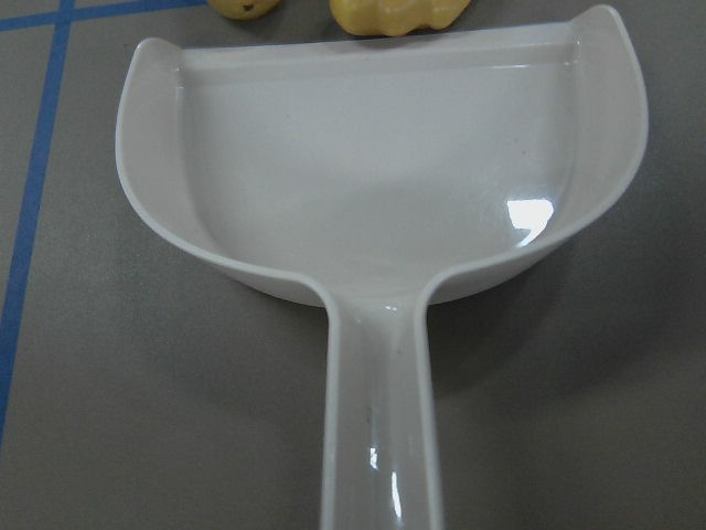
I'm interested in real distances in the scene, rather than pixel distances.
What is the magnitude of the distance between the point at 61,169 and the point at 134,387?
128 millimetres

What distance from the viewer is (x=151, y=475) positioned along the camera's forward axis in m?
0.214

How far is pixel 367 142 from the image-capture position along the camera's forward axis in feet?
0.856

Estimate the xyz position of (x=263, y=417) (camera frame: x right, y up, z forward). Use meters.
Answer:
(-0.038, -0.064, 0.218)

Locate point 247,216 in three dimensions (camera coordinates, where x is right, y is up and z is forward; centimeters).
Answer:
(-5.2, 2.5, 25.1)

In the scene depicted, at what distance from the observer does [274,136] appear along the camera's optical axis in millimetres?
267

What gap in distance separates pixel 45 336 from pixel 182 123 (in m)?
0.125

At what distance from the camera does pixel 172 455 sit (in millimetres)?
216

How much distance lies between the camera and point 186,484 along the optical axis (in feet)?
0.694

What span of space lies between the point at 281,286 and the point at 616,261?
15.1cm

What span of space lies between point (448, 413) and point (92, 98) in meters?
0.253

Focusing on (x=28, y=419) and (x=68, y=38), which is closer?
(x=28, y=419)

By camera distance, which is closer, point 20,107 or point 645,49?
point 645,49

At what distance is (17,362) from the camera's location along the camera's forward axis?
236mm

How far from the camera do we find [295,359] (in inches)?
8.89

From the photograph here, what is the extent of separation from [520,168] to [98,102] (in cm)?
23.0

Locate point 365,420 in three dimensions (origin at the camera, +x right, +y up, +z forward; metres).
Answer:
(0.004, -0.047, 0.160)

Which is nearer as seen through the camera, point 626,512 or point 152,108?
point 626,512

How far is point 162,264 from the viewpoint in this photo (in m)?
0.247

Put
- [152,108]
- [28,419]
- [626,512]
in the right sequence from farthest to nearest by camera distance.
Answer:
[152,108] → [28,419] → [626,512]

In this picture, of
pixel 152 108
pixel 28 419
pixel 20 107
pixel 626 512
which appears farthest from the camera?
pixel 20 107

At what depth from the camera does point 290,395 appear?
0.221m

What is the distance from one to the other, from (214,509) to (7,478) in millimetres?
93
